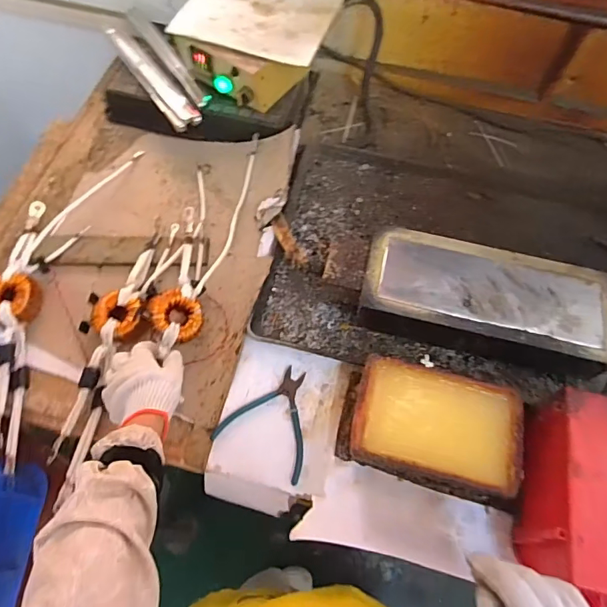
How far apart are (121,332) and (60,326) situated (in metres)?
0.109

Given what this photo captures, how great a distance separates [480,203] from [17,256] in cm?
77.5

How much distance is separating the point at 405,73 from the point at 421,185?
0.902ft

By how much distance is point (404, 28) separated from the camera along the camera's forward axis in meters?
0.864

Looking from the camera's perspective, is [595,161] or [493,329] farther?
[595,161]

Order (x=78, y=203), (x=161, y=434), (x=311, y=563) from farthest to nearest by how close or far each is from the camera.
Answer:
(x=311, y=563) → (x=78, y=203) → (x=161, y=434)

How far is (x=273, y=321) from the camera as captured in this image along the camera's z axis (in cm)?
69.8

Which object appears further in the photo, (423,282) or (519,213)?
(519,213)

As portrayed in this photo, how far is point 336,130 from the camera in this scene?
2.928 feet

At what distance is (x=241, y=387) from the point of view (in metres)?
0.651

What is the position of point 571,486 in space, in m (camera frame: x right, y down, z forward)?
(0.287, 0.196, 0.497)

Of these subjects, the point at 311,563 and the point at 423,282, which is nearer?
the point at 423,282

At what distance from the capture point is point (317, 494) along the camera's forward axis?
587 millimetres

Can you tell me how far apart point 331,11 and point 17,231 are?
657 millimetres

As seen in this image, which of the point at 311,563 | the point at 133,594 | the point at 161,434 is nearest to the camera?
the point at 133,594

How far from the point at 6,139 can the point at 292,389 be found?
128.9cm

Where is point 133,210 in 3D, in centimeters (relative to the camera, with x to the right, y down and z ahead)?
(-29.6, -16.2, 80.9)

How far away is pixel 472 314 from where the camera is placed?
2.023ft

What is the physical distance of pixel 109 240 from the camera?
30.32 inches

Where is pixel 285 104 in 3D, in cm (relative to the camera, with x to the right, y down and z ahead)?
(-3.4, -36.5, 85.3)

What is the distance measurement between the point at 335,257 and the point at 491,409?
287 millimetres

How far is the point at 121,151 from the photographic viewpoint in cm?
87.8

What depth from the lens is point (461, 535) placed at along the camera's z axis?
568mm
